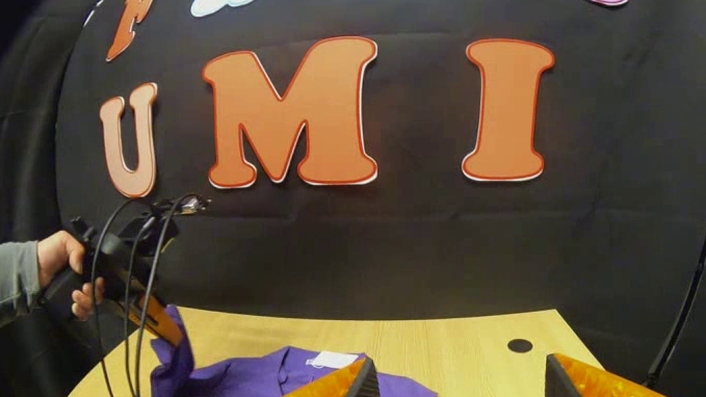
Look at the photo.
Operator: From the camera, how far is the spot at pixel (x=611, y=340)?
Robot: roughly 24.0 inches
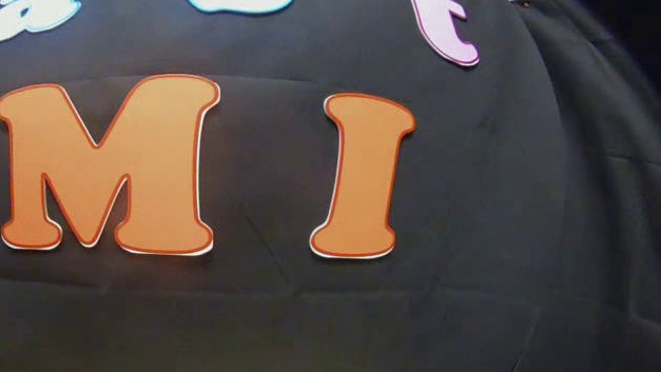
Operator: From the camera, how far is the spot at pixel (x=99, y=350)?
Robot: roughly 16.7 inches
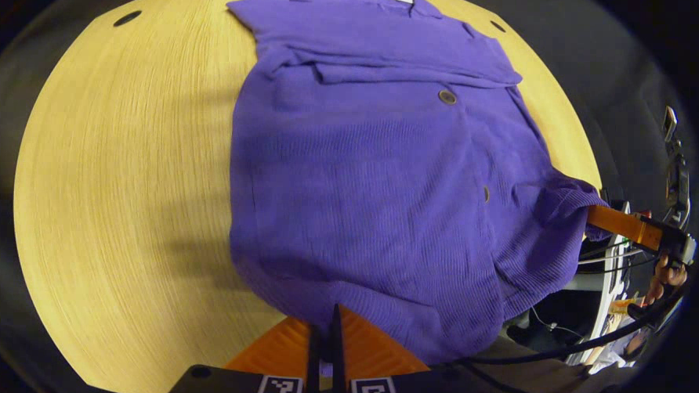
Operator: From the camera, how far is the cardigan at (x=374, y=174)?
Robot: roughly 8.5 inches
